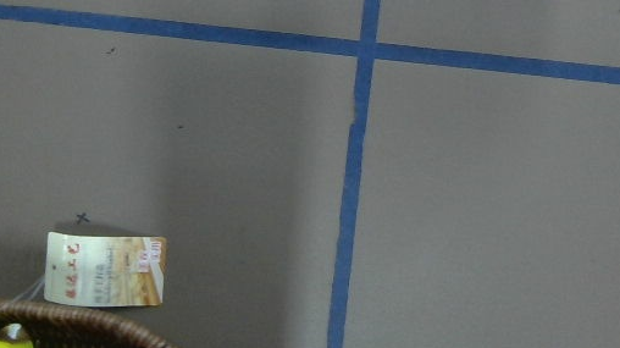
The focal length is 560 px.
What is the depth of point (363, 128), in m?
0.346
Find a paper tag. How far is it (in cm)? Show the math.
Pixel: (94, 271)
Edge pixels: (46, 268), (162, 273)
Size in pixels = √((162 − 46)² + (273 − 268)²) = 116 px
True size ≈ 7.0 cm
Distance = focal length × true size / size in pixels = 560 × 7.0 / 116 = 33.8 cm
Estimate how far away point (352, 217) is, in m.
0.346
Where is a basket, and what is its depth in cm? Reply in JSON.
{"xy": [72, 336], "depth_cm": 33.3}
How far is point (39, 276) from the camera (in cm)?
35.6
